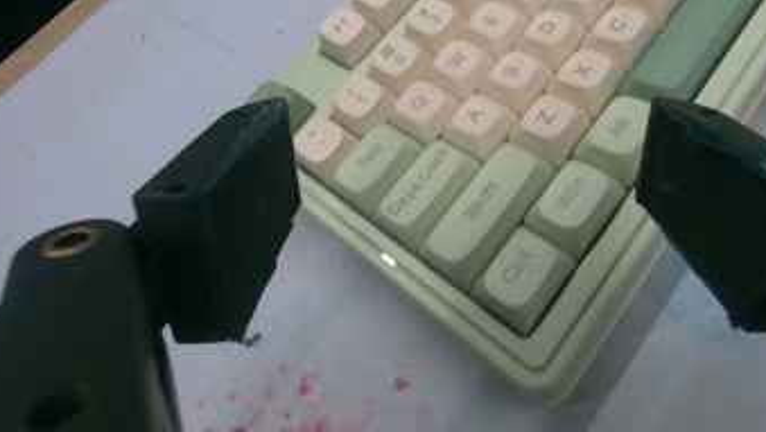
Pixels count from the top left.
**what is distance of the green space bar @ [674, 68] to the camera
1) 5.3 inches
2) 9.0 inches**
1

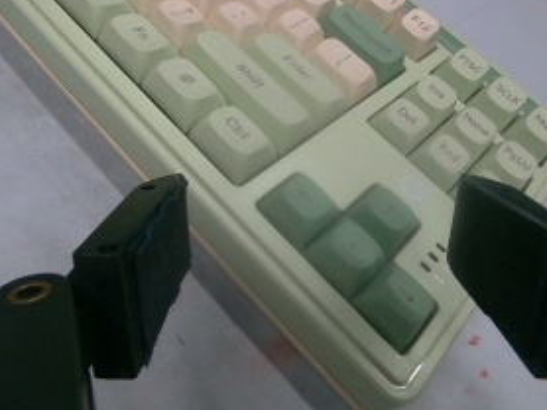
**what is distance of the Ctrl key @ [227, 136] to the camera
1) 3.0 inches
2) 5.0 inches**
2

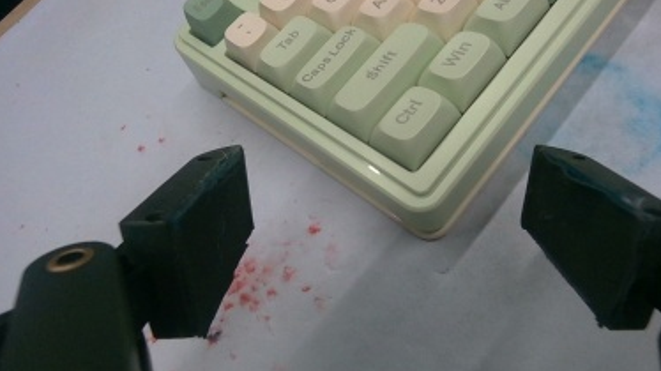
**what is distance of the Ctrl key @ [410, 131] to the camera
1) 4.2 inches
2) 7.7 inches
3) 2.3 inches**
1

